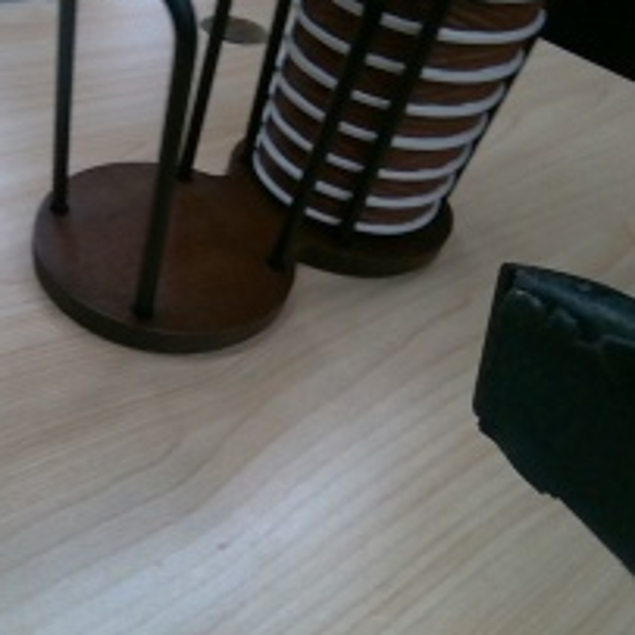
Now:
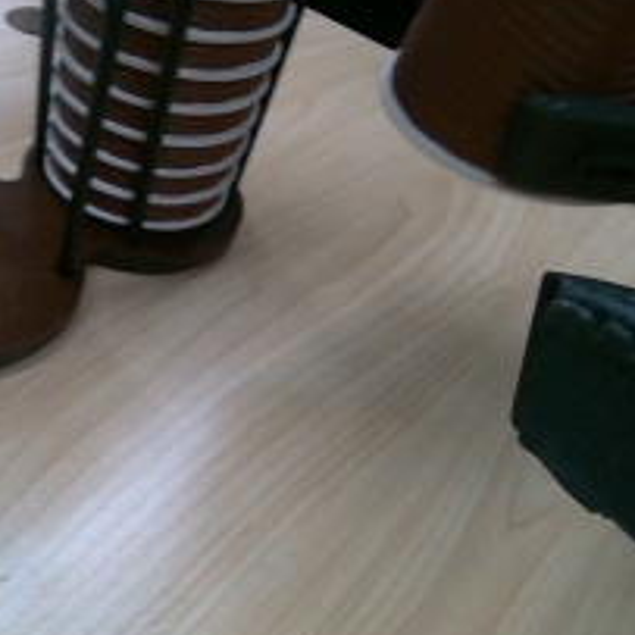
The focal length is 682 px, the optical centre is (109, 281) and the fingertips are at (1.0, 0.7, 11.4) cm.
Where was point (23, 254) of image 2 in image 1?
[236, 245]
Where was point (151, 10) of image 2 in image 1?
[405, 10]
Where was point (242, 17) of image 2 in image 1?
[496, 17]
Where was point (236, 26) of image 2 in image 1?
[487, 27]
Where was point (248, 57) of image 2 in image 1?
[493, 60]
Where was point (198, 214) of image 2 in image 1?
[410, 220]
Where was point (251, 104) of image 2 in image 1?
[484, 110]
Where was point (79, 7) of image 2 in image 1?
[322, 8]
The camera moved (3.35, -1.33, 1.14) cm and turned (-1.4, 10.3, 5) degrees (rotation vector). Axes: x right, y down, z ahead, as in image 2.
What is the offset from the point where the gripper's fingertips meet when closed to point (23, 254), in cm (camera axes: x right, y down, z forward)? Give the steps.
Match in image 1: (236, 245)
Lens distortion: small
Corrected for the turn = (236, 245) rotated by (1.4, -10.3, -5) degrees = (108, 224)
Disparity in x = 108 - 23 = 85 px
Pixels from centre = 108 - 109 = -1 px
Depth = (focal length × move right - pixels from centre × move ahead) / disparity = (682 × 3.35 - (-1) × 1.14) / 85 = (2284.7 - (-1.14)) / 85 = 2285.84 / 85 = 26.9 cm
Right of the camera = (x - centre x) × depth / focal length = (23 - 109) × 26.9 / 682 = -3.4 cm
Down from the camera = (y - centre y) × depth / focal length = (254 - 281) × 26.9 / 682 = -1.1 cm
Offset = (right, down, depth) - fingertips = (-3.4, -1.1, 26.9) - (1.0, 0.7, 11.4) = (-4.4, -1.8, 15.5) cm
Between the fingers? no
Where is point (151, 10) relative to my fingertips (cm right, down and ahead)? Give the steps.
Match in image 1: (405, 10)
Lens distortion: small
Corrected for the turn = (405, 10) rotated by (1.4, -10.3, -5) degrees = (247, -12)
Disparity in x = 247 - 151 = 96 px
Pixels from centre = 247 - 109 = 138 px
Depth = (focal length × move right - pixels from centre × move ahead) / disparity = (682 × 3.35 - 138 × 1.14) / 96 = (2284.7 - 157.32) / 96 = 2127.38 / 96 = 22.2 cm
Right of the camera = (x - centre x) × depth / focal length = (151 - 109) × 22.2 / 682 = 1.4 cm
Down from the camera = (y - centre y) × depth / focal length = (10 - 281) × 22.2 / 682 = -8.8 cm
Offset = (right, down, depth) - fingertips = (1.4, -8.8, 22.2) - (1.0, 0.7, 11.4) = (0.4, -9.5, 10.8) cm
Between the fingers? no
